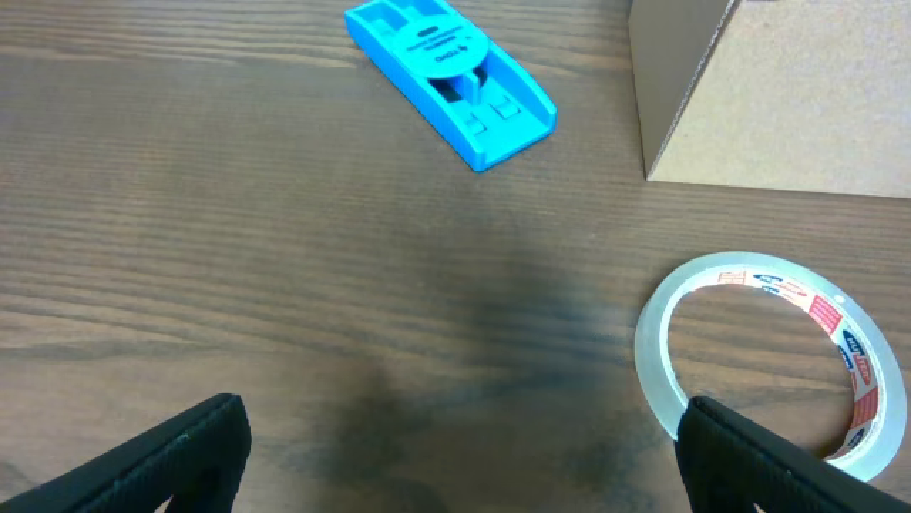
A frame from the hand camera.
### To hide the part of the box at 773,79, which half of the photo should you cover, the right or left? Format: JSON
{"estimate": "right"}

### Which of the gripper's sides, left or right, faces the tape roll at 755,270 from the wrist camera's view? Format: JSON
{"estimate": "right"}

